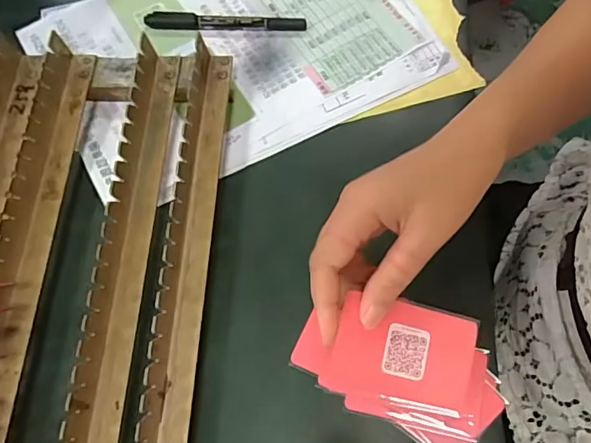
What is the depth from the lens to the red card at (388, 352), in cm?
29.0
